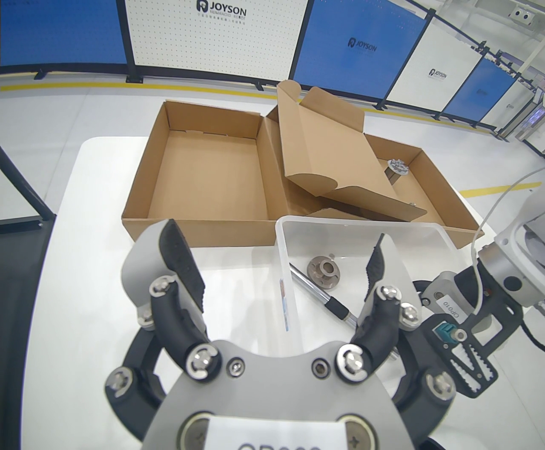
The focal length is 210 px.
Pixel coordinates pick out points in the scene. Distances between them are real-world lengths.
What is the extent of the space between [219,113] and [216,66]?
1.761m

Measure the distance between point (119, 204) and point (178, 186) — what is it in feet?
0.351

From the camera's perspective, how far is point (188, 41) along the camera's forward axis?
5.056 ft

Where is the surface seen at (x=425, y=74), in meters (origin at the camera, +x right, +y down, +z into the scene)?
(1.916, -1.819, 2.260)

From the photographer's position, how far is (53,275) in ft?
0.892

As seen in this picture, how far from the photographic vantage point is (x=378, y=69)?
208.3 centimetres

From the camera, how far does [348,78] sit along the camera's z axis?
209.9 centimetres

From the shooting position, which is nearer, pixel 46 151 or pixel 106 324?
pixel 106 324

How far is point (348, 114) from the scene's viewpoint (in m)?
0.522

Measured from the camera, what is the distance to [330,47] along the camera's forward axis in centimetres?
181.0

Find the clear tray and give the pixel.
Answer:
(341, 221)

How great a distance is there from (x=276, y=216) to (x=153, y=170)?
9.58 inches

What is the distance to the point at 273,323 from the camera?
0.974 ft

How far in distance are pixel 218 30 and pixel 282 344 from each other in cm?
217.4

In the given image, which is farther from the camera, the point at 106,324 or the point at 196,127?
the point at 196,127

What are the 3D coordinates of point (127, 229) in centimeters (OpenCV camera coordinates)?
(-19.0, 0.3, 27.3)

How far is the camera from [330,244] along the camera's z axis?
35.1 cm

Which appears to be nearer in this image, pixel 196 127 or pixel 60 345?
pixel 60 345
